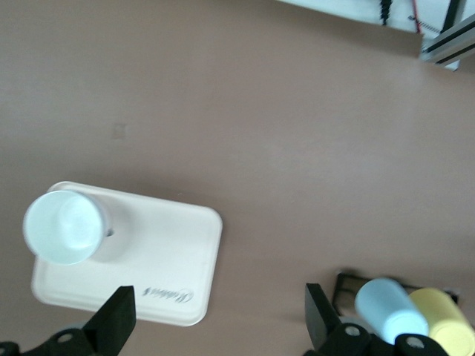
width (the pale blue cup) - 0.125 m
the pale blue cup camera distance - 0.494 m
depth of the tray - 0.518 m
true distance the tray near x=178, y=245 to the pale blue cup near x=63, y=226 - 0.200 m
